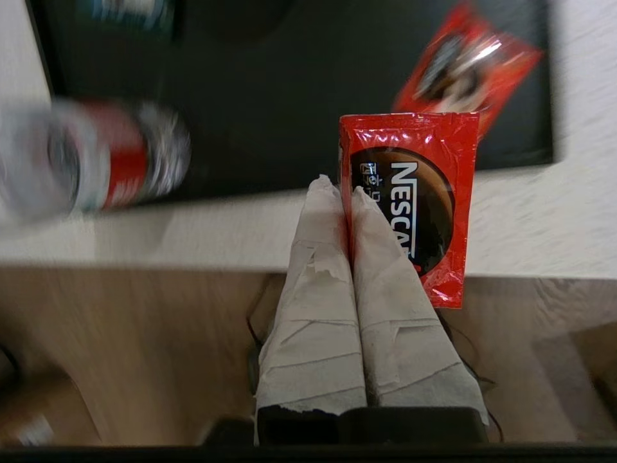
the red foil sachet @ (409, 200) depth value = 127 mm
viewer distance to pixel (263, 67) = 282 mm
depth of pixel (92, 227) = 365 mm
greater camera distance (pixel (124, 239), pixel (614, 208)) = pixel (124, 239)
